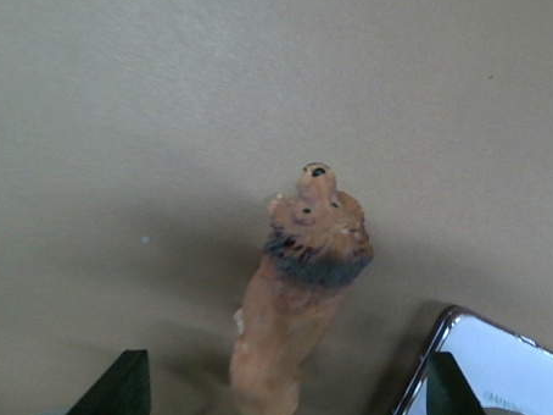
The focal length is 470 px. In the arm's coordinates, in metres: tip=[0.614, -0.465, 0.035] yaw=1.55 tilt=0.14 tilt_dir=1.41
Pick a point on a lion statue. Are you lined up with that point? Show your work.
Lion statue: pixel (297, 306)
Where the gripper would land: (289, 362)
Gap right in the picture ≈ 0.003 m
Gap up in the picture ≈ 0.022 m
Picture right, in the arm's axes = (cos(yaw), sin(yaw)) = (cos(1.55), sin(1.55)) = (0.021, 1.000)
Picture up, in the arm's axes = (-sin(yaw), cos(yaw)) = (-1.000, 0.021)
Move = gap right × picture right + gap up × picture up = 0.003 × (0.021, 1.000) + 0.022 × (-1.000, 0.021) = (-0.022, 0.003) m
New position = tip + move = (0.614, -0.465) + (-0.022, 0.003) = (0.592, -0.462) m
Distance to move = √((-0.022)² + 0.003²) = 0.022 m
Lined up (within 0.02 m)? 0.022 ≥ 0.02, so no
